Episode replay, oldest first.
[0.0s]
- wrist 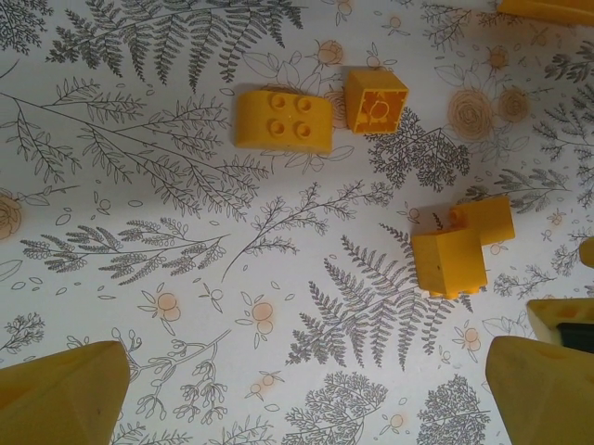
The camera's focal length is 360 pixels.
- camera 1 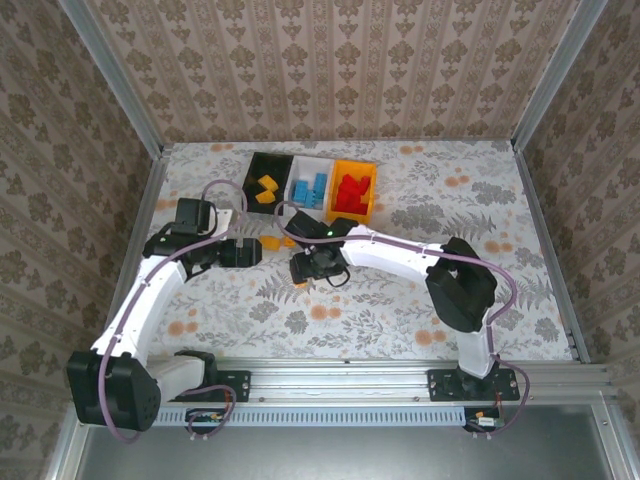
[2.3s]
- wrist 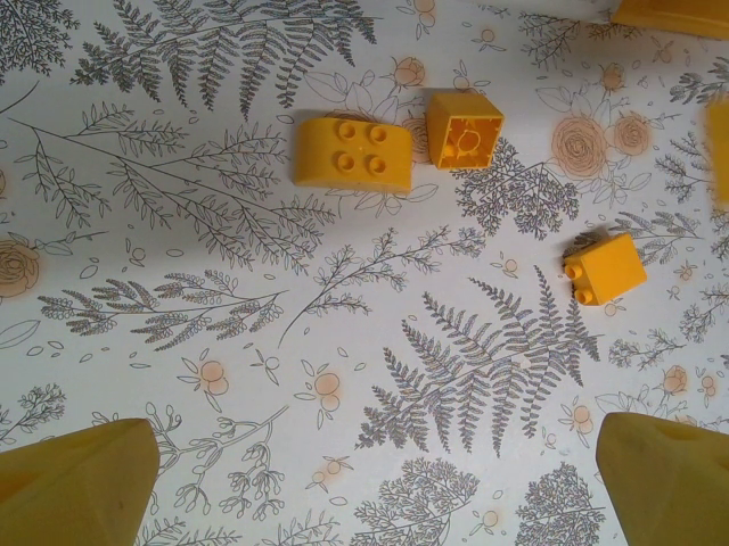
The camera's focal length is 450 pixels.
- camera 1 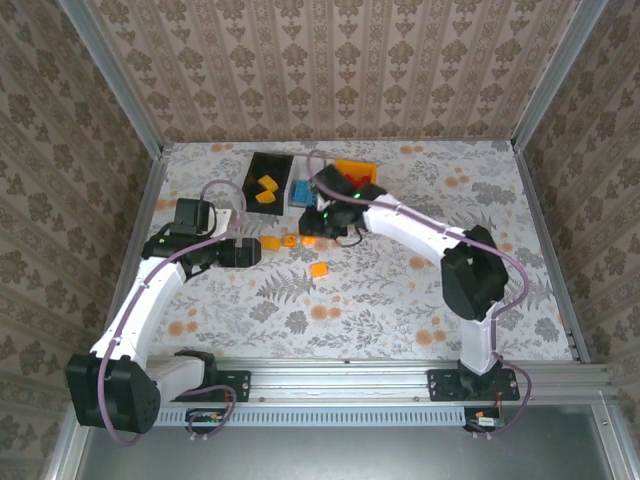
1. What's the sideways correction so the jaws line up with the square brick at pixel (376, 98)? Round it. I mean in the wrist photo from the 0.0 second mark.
right: 5 cm
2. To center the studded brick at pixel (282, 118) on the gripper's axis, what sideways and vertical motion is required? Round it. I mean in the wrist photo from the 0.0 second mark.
left: 1 cm, up: 3 cm
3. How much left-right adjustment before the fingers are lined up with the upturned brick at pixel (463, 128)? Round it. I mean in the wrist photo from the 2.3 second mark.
right: 5 cm
